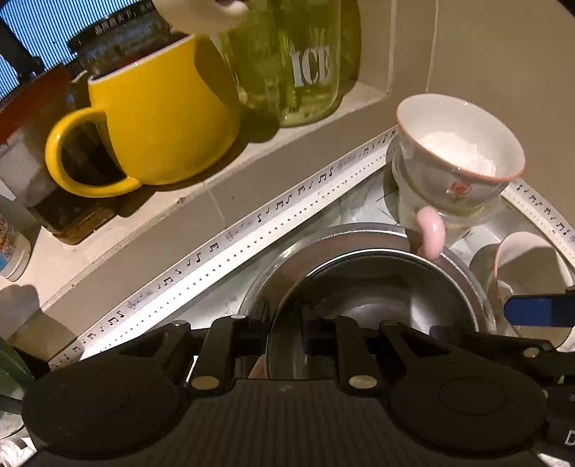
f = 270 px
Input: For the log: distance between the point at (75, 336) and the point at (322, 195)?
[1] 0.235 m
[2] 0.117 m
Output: [1] 0.235 m
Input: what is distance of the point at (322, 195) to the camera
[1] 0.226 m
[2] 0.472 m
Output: [1] 0.226 m
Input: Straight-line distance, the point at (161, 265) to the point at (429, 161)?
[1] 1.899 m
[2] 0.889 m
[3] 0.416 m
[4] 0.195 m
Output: [4] 0.195 m
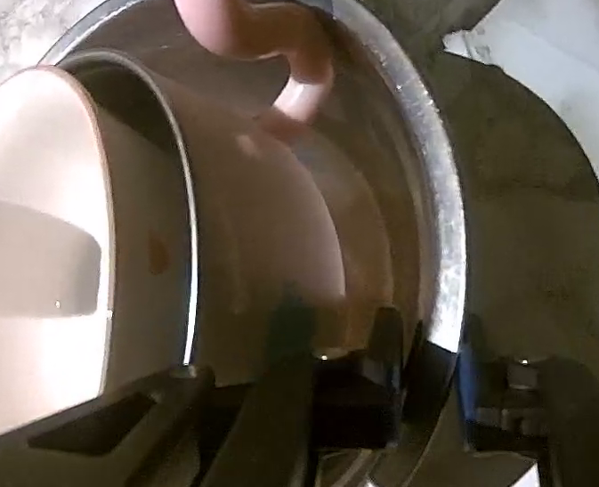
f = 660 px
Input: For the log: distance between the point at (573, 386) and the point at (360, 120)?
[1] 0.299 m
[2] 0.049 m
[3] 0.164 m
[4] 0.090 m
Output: [4] 0.090 m
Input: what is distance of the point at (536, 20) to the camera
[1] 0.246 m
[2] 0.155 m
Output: [1] 0.246 m
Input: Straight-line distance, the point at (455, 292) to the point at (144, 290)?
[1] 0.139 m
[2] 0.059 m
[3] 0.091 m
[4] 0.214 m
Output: [2] 0.059 m
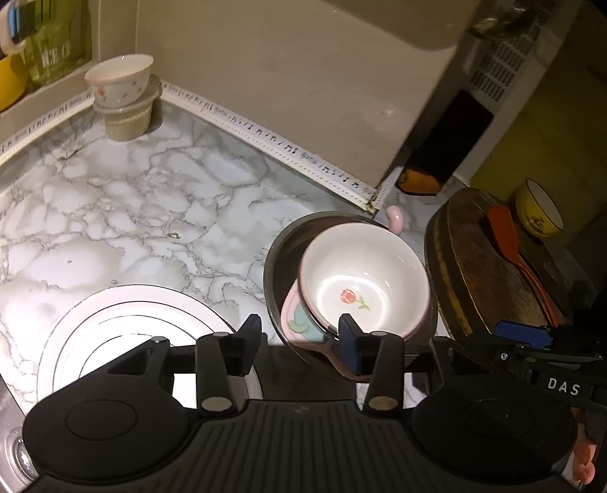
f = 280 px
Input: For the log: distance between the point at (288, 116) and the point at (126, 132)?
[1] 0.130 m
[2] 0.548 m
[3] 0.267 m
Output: [3] 0.267 m
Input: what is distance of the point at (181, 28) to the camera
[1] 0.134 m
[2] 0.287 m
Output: [2] 0.287 m
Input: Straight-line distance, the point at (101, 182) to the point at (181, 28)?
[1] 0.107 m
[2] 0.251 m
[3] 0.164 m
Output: [2] 0.251 m
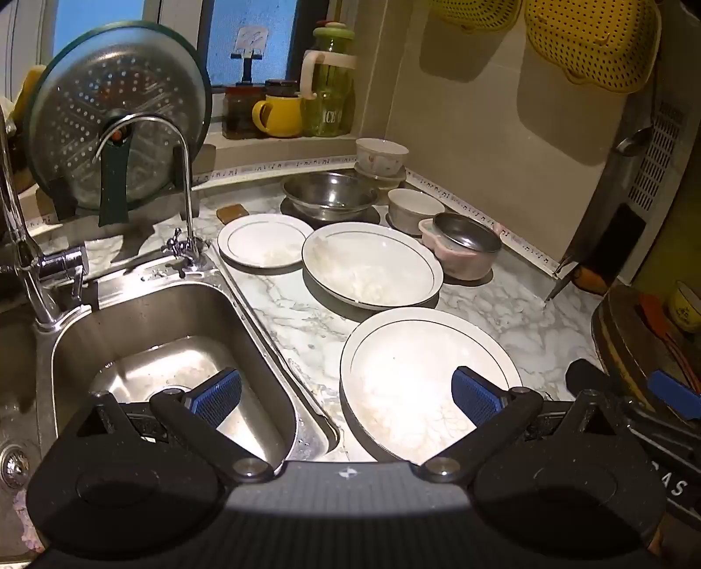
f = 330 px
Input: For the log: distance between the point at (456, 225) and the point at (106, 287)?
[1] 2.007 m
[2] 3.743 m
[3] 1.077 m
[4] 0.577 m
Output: [4] 0.577 m
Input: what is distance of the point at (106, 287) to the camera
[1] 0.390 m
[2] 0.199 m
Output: [1] 0.390 m
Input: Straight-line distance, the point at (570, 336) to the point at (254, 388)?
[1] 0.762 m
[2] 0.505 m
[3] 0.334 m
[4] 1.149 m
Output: [2] 0.505 m
